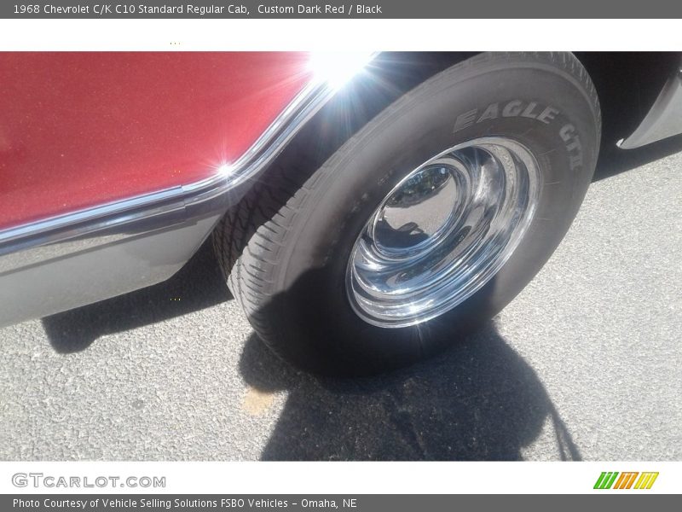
does the chrome wheel cover near x=443, y=232 exceed 0.7 metres in distance from the camera
[A] Yes [B] No
A
Let me know the depth of pixel x=471, y=160.
[A] 0.67 metres [B] 1.51 metres [C] 0.44 metres [D] 1.00 metres
B
Estimate the camera's range to the wheel near x=415, y=217.
[A] 1.04 metres [B] 1.54 metres
B
Judging from the image, how far is the chrome wheel cover near x=443, y=232 from the wheel near x=415, y=217?
[A] 0.10 metres [B] 0.42 metres [C] 0.21 metres [D] 0.86 metres
A
what is distance of pixel x=295, y=378 to the camera
[A] 0.51 metres [B] 1.61 metres [C] 0.91 metres [D] 0.29 metres
B
I want to know how far pixel x=43, y=332 is from the camera.
[A] 3.05 metres [B] 1.62 metres
B
